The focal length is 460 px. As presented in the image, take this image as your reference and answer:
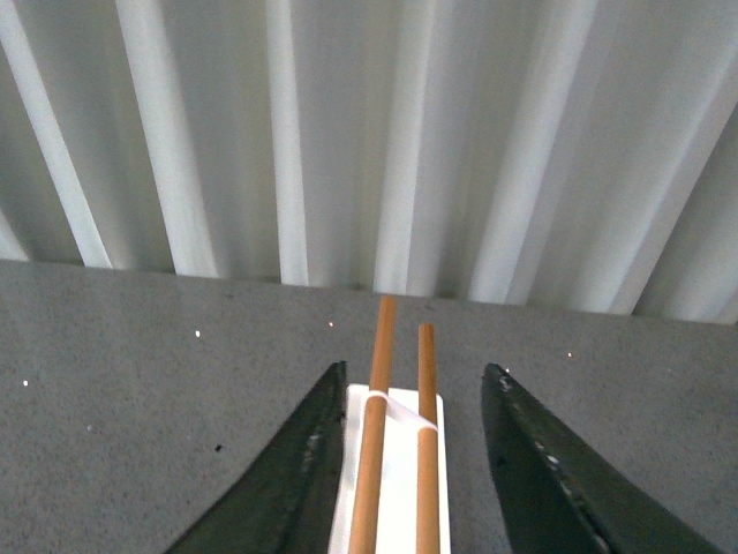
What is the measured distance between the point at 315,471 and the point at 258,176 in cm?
55.8

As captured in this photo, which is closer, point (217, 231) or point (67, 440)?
point (67, 440)

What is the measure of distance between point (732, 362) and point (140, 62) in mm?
795

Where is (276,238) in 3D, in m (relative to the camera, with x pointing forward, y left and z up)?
(0.639, 0.129, 0.063)

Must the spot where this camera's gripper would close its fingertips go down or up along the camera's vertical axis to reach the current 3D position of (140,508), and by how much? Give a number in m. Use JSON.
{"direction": "down", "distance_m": 0.168}

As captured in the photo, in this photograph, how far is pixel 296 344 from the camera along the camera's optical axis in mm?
574

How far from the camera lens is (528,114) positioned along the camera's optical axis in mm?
506

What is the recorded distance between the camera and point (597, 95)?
0.507m

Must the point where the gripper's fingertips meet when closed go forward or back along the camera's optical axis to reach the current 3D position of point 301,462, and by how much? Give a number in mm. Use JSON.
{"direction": "back", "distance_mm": 32}

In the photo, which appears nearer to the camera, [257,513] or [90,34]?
[257,513]

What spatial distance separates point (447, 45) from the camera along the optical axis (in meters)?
0.472

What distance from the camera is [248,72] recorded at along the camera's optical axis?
0.506m

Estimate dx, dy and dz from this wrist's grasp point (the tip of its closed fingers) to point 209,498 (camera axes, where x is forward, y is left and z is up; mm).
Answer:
(295, 148, -165)

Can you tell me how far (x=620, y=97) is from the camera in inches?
20.04

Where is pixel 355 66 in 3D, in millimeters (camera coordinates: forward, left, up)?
(500, 15, 237)

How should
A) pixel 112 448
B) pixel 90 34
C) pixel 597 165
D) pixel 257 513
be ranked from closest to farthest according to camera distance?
pixel 257 513, pixel 112 448, pixel 90 34, pixel 597 165

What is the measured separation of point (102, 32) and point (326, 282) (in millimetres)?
397

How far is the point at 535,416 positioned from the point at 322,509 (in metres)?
0.040

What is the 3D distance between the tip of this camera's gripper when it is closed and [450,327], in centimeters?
53.3

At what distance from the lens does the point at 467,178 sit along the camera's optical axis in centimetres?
57.5

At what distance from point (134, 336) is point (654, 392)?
0.631 metres

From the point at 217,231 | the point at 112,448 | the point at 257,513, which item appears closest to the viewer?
the point at 257,513

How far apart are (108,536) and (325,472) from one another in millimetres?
390

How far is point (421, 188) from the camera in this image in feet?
1.860

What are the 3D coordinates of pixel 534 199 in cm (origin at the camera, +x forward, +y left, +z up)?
(56.5, -20.4, 10.4)

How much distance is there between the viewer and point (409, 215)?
583mm

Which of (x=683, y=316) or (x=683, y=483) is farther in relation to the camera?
(x=683, y=316)
